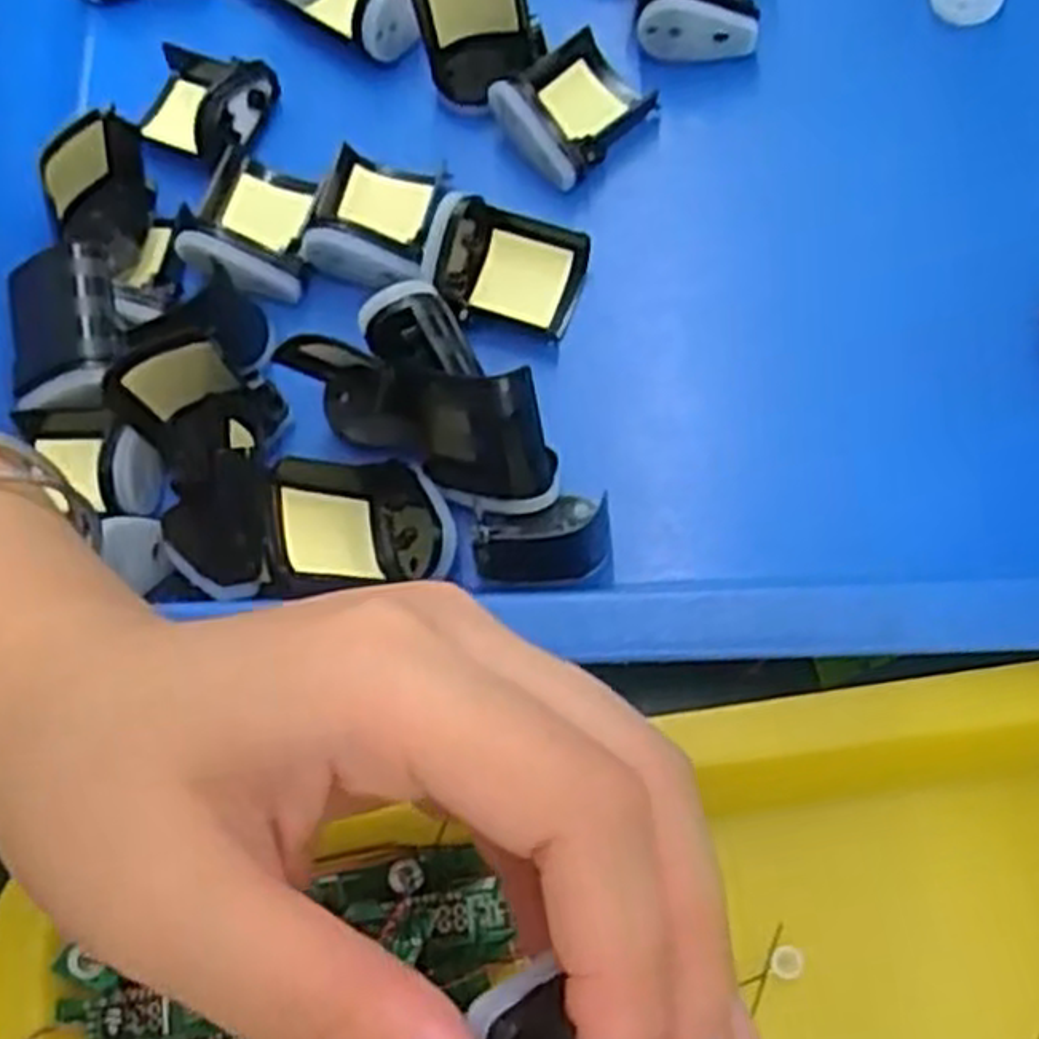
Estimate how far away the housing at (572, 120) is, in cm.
31.7
